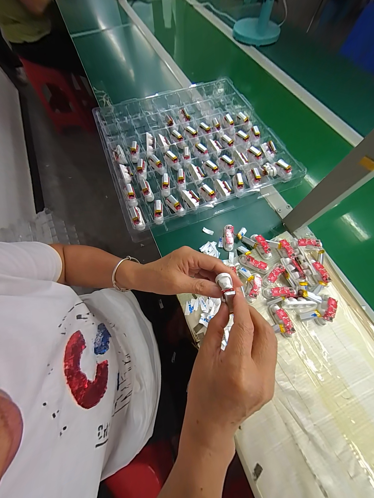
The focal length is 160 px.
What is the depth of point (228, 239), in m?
0.36
